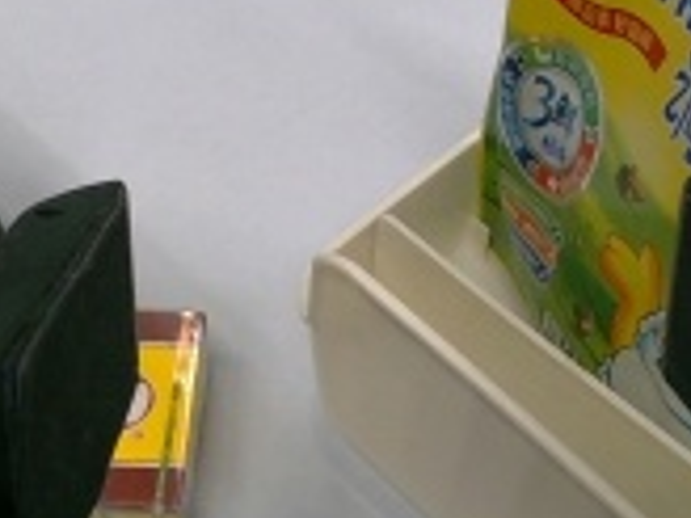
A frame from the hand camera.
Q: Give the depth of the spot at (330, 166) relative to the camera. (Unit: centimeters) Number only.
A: 33.6
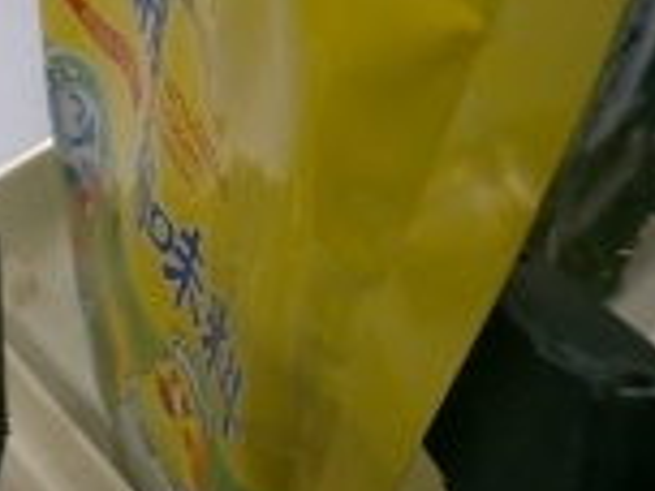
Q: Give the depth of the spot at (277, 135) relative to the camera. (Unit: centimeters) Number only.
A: 7.9
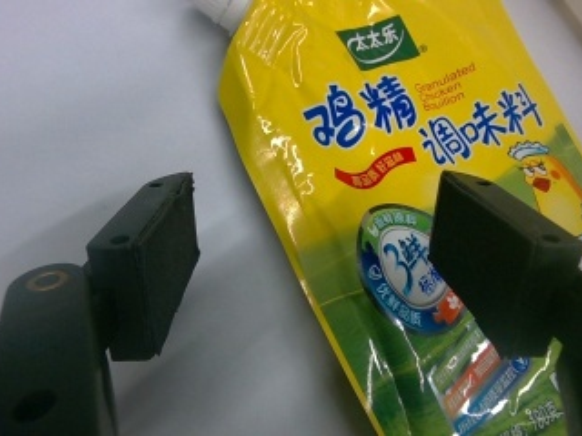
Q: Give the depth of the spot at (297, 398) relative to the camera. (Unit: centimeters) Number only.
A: 11.5
